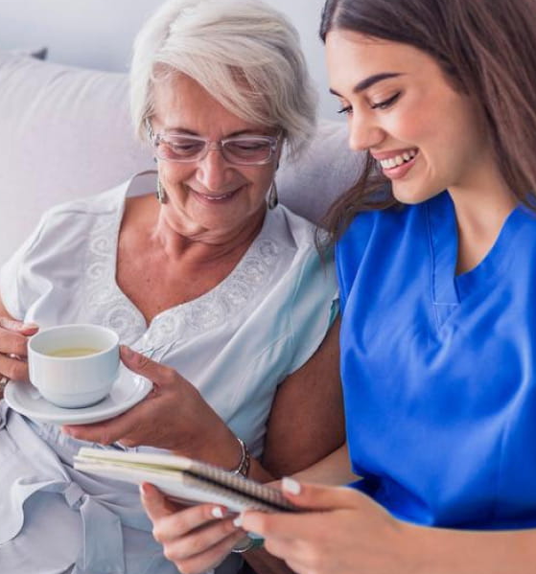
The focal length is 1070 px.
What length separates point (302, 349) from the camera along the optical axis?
1609 mm

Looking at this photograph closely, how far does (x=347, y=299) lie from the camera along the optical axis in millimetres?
1535

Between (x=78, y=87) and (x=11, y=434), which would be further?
(x=78, y=87)

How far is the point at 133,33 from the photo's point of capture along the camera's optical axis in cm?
230

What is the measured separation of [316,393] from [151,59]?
0.56 metres

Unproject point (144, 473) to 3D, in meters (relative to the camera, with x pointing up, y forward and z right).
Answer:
(-0.18, 1.05, -0.12)

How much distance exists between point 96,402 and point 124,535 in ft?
1.09

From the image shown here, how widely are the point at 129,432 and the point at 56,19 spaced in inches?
51.9

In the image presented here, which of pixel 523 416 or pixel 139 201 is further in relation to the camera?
pixel 139 201

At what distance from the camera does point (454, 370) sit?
4.36 ft

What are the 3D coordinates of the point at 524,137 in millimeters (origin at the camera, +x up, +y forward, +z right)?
(176, 1260, 303)

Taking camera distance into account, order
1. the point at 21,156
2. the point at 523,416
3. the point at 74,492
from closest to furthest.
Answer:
the point at 523,416, the point at 74,492, the point at 21,156

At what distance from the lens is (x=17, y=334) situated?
1475mm

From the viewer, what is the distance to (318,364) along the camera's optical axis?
1.61 meters

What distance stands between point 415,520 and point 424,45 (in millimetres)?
608

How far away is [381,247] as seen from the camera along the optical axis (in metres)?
1.53

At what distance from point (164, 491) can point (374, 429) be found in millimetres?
310

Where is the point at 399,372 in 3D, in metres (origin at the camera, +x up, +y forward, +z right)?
(-0.11, 1.41, 0.17)

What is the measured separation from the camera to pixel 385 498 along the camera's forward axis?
58.3 inches

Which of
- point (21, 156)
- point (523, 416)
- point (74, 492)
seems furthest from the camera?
point (21, 156)

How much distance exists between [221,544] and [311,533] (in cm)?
23

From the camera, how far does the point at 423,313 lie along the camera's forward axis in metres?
1.41
